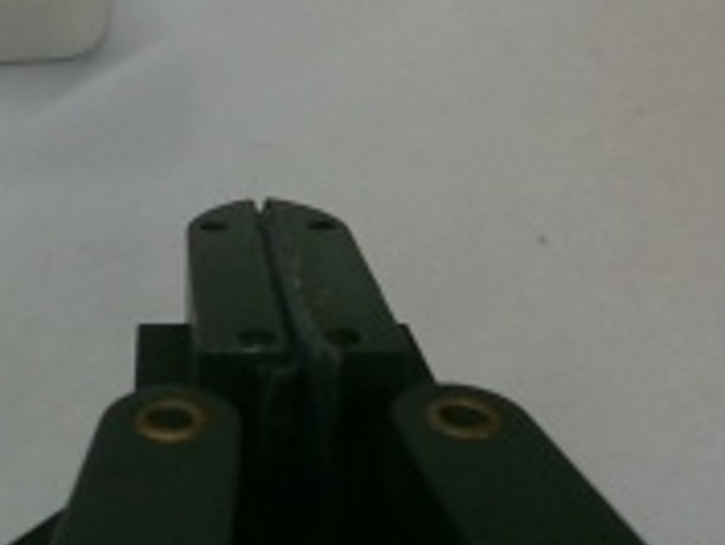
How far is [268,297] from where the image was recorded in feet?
0.30

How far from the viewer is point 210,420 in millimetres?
73

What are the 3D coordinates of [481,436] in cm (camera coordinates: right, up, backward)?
(0.9, -1.3, -7.4)

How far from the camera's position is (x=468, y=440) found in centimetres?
7.4

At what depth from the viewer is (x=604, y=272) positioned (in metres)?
0.21

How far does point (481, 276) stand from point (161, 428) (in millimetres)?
135

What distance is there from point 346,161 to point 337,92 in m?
0.02

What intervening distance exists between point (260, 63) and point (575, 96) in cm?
7.6

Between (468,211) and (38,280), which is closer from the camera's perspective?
(38,280)

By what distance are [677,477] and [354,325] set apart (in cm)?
12.4

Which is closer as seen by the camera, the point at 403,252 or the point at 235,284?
the point at 235,284

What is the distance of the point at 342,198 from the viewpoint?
8.08 inches

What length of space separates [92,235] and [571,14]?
13.2 cm

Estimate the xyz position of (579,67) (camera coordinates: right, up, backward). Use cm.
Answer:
(5.2, 5.0, -22.8)

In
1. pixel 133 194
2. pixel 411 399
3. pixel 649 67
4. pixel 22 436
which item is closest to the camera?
pixel 411 399

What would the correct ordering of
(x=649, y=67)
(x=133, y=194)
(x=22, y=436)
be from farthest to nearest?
1. (x=649, y=67)
2. (x=133, y=194)
3. (x=22, y=436)

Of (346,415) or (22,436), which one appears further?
(22,436)

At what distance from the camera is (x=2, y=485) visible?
0.558 feet

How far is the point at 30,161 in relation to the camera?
0.652ft

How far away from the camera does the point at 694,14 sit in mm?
239

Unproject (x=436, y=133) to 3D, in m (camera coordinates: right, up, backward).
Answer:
(0.016, 0.033, -0.215)

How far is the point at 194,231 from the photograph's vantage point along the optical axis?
0.375 feet

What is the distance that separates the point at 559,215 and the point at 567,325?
0.03 metres
